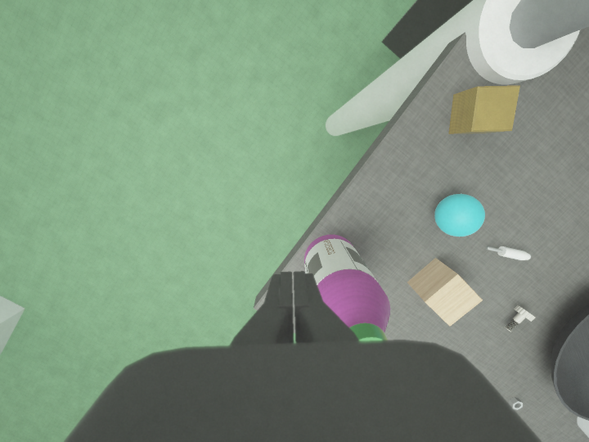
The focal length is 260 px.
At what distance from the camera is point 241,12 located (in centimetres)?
103.1

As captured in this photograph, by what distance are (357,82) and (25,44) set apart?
132.7 cm

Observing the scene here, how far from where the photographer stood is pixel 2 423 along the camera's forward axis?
152.2 cm

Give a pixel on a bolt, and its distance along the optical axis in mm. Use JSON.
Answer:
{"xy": [519, 317], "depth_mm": 309}

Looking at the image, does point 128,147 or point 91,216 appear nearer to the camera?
point 128,147

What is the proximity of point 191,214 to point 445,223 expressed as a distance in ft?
3.81

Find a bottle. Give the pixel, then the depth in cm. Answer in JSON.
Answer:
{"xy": [348, 286], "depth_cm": 18.6}

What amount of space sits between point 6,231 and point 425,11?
1.91 m

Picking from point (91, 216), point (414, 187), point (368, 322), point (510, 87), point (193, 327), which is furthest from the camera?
point (193, 327)

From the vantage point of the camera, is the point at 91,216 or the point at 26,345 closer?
the point at 91,216

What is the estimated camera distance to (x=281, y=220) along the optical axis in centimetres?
125.1

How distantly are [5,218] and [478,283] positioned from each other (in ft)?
5.89

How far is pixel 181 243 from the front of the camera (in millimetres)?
1268

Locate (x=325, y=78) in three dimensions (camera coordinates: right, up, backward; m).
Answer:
(0.131, 0.593, -1.098)

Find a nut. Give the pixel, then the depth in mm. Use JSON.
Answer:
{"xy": [515, 403], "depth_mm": 349}

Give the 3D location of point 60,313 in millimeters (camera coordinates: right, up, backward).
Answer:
(-1193, -474, -1350)

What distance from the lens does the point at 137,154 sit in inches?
45.58

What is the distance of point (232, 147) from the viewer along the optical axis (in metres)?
1.16

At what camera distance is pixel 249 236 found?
49.93 inches

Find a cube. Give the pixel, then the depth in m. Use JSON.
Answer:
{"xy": [444, 291], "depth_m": 0.263}

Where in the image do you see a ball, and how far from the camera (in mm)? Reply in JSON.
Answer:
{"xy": [460, 214], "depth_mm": 246}

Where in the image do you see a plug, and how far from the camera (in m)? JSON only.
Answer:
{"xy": [510, 253], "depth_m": 0.289}

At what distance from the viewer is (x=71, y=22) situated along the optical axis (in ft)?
3.37
